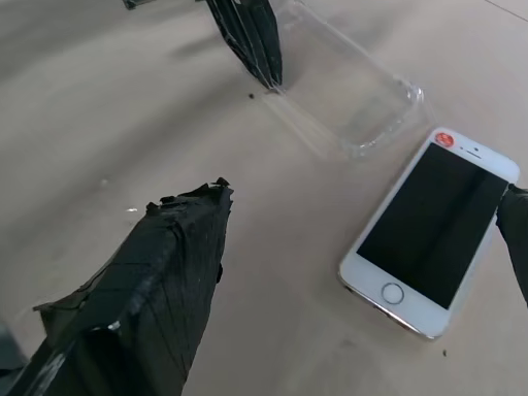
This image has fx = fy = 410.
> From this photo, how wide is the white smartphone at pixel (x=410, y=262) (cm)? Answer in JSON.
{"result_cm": 5.5}
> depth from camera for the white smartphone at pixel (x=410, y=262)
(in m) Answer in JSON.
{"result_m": 0.198}
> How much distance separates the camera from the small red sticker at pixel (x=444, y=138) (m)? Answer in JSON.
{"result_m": 0.244}
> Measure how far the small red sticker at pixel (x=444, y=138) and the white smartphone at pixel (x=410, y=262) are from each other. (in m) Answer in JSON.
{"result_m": 0.084}
